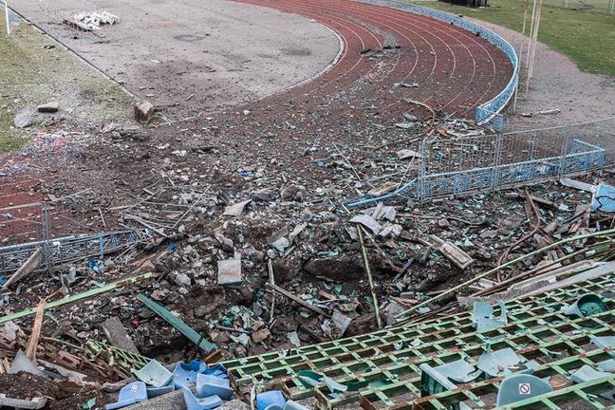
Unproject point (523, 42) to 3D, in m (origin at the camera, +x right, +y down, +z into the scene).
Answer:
(9.65, -7.35, 32.39)

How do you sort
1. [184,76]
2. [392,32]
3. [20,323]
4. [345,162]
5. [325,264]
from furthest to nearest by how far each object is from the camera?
1. [392,32]
2. [184,76]
3. [345,162]
4. [325,264]
5. [20,323]

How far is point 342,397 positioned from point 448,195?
9.00m

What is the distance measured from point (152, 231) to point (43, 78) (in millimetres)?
14419

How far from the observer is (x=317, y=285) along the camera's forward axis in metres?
12.8

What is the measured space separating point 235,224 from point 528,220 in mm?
6022

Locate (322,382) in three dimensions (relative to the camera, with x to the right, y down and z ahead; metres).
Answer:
(0.15, 2.01, 8.12)

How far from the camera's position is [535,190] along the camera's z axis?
16354 millimetres

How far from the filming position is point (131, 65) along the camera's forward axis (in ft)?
91.4

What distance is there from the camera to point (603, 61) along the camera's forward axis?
3009 cm

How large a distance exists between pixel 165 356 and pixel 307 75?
59.2 feet

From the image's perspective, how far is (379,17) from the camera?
40598 millimetres

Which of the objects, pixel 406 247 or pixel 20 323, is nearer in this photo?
pixel 20 323

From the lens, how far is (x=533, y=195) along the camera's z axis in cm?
1590

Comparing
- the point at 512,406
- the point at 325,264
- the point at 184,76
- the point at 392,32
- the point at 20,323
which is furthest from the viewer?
the point at 392,32

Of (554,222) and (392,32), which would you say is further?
(392,32)

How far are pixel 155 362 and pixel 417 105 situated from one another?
16.3m

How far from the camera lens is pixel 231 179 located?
16.6 m

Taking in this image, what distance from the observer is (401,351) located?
30.6 ft

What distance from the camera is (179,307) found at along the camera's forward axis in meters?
11.7

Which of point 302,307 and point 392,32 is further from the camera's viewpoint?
point 392,32

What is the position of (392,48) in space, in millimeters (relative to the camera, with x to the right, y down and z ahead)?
(3807, -7103, 32126)

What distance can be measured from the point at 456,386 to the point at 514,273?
5.86 m
